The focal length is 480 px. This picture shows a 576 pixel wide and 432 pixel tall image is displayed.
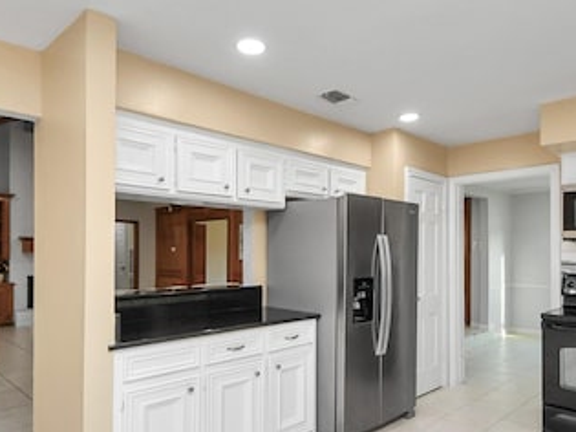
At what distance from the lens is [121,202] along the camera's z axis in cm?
328

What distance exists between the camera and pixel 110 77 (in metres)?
2.35

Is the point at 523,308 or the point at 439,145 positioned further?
the point at 523,308

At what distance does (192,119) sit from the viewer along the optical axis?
119 inches

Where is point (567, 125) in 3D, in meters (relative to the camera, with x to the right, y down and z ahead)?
(2.00, -0.64, 3.42)

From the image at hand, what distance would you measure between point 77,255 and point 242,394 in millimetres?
1260

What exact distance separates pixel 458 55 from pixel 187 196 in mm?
1797

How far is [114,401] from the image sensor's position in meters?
2.25

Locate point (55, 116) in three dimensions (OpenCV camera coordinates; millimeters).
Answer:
(-1191, -506, 2531)

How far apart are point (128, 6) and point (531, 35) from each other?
2.00 metres

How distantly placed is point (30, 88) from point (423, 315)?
140 inches

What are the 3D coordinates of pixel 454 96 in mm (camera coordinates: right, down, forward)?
(1191, -845, 3444)

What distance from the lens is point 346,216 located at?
3263mm

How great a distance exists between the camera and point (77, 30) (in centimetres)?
236

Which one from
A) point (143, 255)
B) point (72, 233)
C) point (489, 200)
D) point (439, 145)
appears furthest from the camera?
point (489, 200)

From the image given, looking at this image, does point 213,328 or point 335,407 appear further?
point 335,407

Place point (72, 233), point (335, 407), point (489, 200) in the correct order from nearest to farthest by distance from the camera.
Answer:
point (72, 233), point (335, 407), point (489, 200)

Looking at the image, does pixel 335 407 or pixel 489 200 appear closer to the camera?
pixel 335 407

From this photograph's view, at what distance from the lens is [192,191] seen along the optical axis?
3012mm

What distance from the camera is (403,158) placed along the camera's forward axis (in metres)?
4.29

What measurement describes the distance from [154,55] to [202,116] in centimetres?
45

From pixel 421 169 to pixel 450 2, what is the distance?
2407 mm

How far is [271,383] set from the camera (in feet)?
9.81
